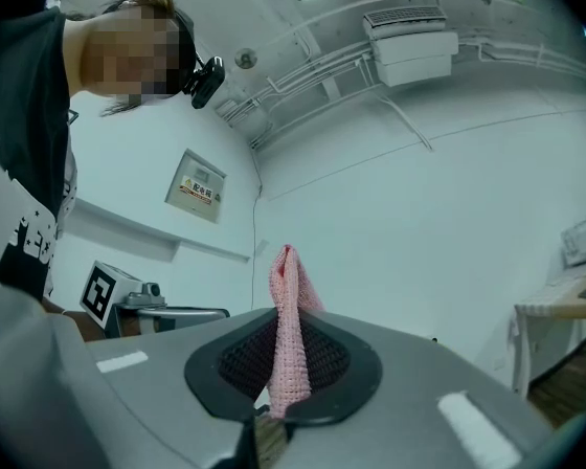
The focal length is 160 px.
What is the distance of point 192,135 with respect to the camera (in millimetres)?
1119

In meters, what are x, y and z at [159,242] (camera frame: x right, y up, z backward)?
(-0.887, -0.055, -0.859)

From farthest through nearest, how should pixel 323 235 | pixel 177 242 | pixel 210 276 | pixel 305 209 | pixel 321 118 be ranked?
1. pixel 321 118
2. pixel 305 209
3. pixel 323 235
4. pixel 210 276
5. pixel 177 242

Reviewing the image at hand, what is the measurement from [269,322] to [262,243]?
56.75 inches

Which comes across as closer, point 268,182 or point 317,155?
point 317,155

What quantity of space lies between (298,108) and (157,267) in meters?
2.239

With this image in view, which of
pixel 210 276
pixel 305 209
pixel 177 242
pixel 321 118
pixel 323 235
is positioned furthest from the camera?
pixel 321 118

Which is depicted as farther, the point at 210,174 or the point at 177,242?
the point at 210,174

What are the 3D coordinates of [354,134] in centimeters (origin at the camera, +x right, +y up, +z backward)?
(63.8, 102.9, -141.6)

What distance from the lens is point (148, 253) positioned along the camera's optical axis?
2.548ft

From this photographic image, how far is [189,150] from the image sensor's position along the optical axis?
3.566ft

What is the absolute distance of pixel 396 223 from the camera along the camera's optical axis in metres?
1.021

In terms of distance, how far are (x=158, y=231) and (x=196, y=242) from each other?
267 mm

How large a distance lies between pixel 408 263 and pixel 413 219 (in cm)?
31.4

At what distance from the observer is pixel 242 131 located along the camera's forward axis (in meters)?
1.768

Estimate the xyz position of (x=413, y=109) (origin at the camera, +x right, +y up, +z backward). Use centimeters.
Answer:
(126.9, 129.0, -114.6)

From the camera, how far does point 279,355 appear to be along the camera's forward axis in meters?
0.080

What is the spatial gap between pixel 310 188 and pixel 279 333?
148.9cm

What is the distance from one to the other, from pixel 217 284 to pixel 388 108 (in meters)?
2.411

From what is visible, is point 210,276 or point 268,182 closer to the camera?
point 210,276

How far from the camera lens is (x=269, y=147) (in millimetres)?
1968

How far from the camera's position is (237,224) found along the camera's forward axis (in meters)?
1.390

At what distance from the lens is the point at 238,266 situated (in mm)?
1334
